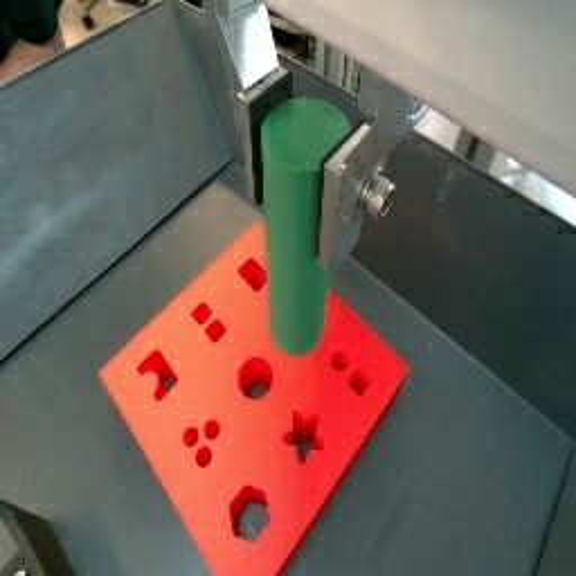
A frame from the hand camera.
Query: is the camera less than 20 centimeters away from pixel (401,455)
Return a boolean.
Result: False
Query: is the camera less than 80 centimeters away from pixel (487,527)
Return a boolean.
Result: True
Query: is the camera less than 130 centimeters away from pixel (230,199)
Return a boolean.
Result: True
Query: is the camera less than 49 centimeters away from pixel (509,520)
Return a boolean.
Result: True
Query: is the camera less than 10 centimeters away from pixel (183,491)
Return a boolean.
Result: False
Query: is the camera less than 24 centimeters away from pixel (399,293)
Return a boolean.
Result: False
